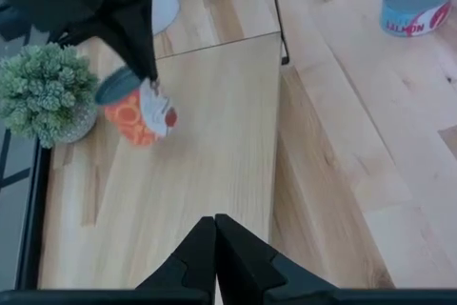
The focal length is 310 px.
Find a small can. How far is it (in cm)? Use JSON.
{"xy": [139, 110], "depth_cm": 27.7}
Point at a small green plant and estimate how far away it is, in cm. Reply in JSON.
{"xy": [44, 82], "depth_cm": 40.4}
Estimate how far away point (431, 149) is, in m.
0.277
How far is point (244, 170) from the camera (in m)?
0.299
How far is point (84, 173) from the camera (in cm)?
46.1
